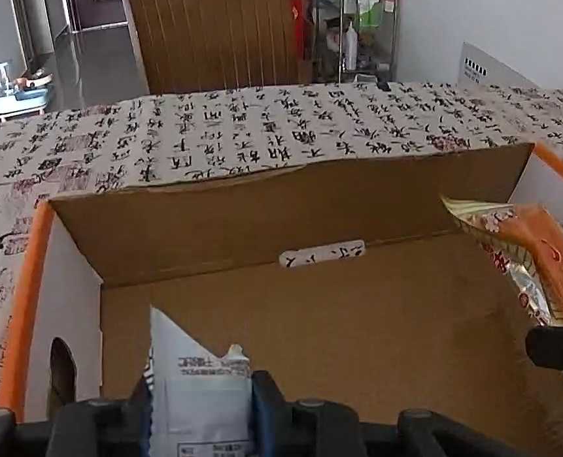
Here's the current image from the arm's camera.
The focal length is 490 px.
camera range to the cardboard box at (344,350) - 26.1 cm
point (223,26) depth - 103.1 cm
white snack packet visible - true
